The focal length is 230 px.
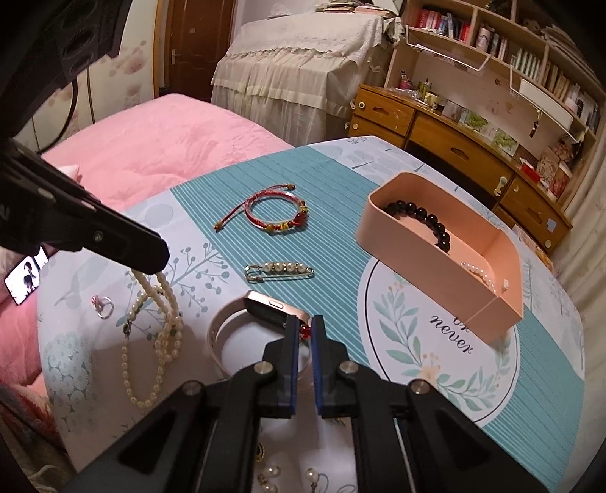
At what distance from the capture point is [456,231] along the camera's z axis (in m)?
0.25

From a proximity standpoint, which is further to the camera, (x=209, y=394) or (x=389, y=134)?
(x=389, y=134)

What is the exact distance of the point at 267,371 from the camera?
0.07 metres

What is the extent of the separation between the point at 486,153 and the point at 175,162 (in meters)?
1.09

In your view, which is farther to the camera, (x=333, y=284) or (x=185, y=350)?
(x=333, y=284)

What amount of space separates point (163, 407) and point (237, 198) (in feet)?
0.72

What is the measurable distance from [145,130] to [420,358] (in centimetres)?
112.9

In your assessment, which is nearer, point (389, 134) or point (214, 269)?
point (214, 269)

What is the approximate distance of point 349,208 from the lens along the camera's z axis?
25.2 centimetres

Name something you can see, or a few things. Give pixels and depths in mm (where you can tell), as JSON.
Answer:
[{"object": "wooden dresser", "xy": [455, 148], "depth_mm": 730}, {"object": "pink watch", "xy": [273, 305], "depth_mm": 136}, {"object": "small red charm", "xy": [305, 332]}, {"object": "black bead bracelet", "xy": [428, 218]}, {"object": "pearl necklace", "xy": [163, 315]}, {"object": "small ring", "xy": [103, 305]}]

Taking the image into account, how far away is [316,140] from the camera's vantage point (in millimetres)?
1173

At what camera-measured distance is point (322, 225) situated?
0.744 ft

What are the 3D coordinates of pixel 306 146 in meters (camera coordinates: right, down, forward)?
(0.005, -0.190, 0.353)

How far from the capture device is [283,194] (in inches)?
9.59

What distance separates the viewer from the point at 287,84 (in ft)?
3.55

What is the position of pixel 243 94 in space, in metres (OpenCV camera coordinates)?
(-0.452, -1.247, 1.368)

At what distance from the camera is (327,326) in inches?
6.24
